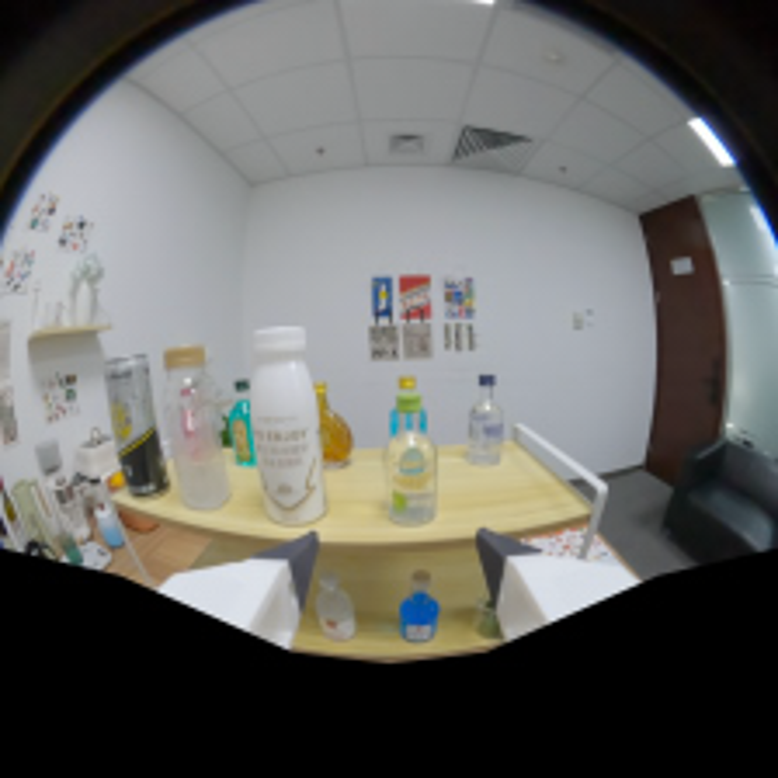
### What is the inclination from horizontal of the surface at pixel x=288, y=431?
roughly 87°

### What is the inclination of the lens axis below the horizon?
roughly 10°

